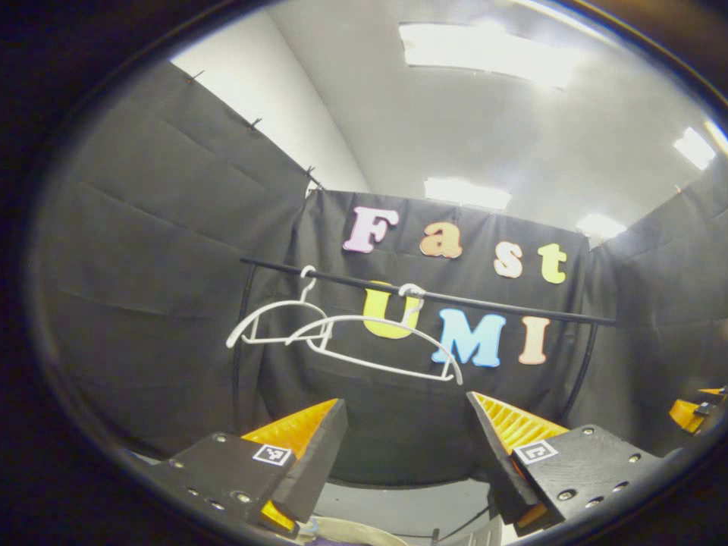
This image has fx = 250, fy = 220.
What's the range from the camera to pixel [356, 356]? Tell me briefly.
About 119.7 cm from the camera.
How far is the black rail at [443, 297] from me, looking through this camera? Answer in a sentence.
Its depth is about 46.0 cm.
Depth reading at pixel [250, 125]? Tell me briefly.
101.1 cm from the camera.
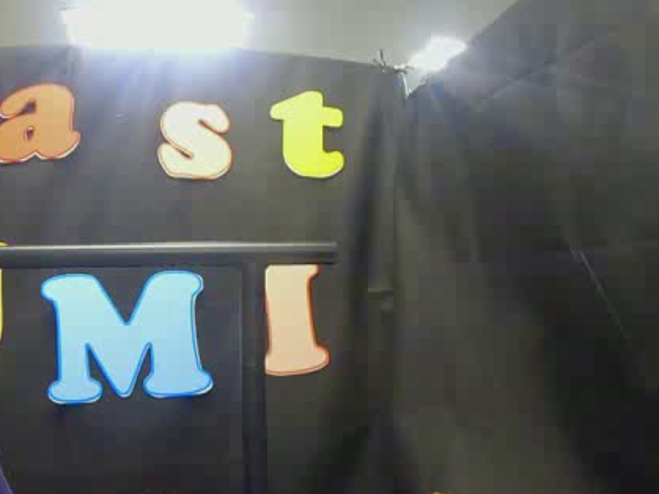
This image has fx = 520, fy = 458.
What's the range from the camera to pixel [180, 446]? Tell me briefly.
About 104.2 cm from the camera.
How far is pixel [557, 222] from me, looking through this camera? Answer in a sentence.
Its depth is about 82.3 cm.
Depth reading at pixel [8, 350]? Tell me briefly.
94.8 cm from the camera.
